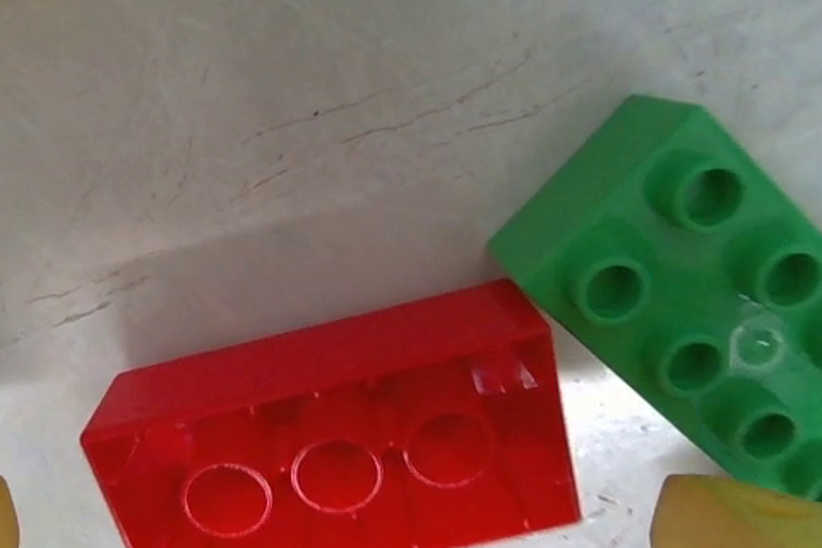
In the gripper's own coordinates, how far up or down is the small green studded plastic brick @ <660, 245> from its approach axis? 36 mm up
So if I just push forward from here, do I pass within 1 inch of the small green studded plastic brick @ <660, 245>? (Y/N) N
